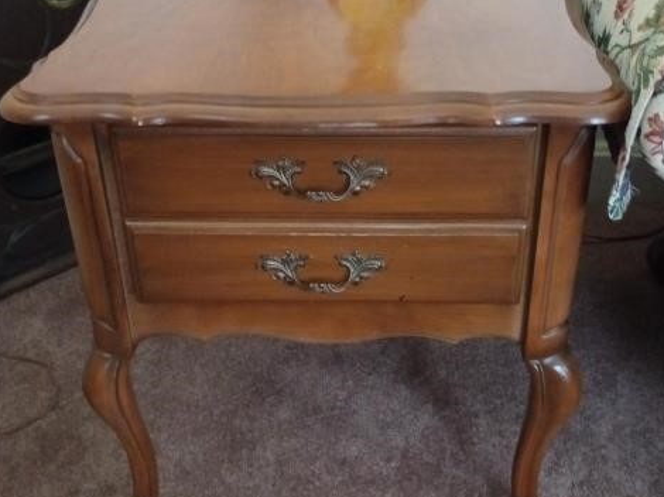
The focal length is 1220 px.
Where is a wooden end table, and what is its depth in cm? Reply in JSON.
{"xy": [328, 157], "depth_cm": 114.8}
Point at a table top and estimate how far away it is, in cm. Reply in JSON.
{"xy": [328, 33], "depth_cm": 123.8}
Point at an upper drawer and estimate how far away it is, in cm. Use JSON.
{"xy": [325, 174], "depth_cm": 115.9}
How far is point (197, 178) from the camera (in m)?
1.17
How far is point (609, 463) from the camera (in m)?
1.54
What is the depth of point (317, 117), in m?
1.09
